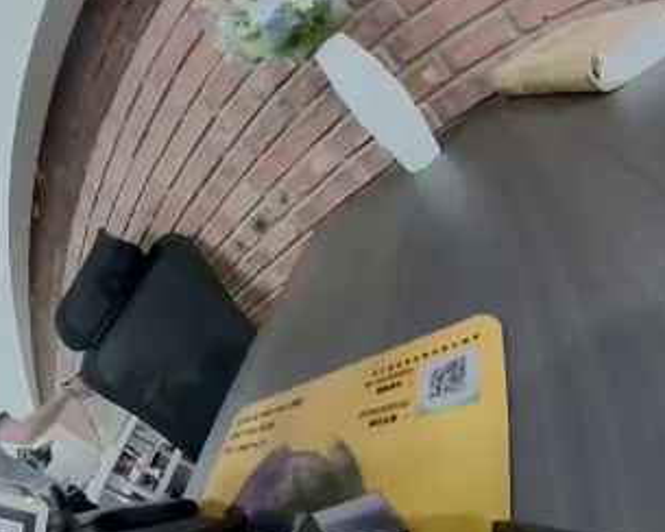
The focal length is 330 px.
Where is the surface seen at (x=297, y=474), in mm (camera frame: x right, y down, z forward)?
(-25, 129, 179)

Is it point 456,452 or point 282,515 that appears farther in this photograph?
point 282,515

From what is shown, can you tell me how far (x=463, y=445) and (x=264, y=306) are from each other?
85.4 centimetres

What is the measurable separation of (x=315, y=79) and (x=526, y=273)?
0.542 metres

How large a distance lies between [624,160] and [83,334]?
1092mm

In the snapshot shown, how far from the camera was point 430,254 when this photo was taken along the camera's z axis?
264 millimetres

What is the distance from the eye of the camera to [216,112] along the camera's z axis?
650 mm

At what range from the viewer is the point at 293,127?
0.634 meters

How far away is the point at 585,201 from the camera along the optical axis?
0.171 m

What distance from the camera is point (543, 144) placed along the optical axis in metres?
0.263

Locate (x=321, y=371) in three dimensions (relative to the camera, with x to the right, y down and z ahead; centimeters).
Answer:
(-1.0, 8.4, 25.6)

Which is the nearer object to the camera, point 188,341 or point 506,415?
point 506,415

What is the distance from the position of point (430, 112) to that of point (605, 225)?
0.470 meters

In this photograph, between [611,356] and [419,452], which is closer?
[611,356]

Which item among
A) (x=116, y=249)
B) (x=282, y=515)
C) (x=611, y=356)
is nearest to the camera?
(x=611, y=356)

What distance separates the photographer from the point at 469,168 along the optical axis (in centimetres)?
34.1

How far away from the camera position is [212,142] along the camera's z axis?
2.259 ft

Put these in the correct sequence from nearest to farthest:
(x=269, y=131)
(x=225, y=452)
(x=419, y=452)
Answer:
(x=419, y=452)
(x=225, y=452)
(x=269, y=131)

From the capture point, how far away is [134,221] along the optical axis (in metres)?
0.866

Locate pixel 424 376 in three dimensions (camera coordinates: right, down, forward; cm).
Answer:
(4.9, 5.8, 16.4)

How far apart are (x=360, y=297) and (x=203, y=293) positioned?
0.608 metres

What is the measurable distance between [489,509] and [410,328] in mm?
130

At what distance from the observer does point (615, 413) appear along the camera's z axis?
0.258 ft
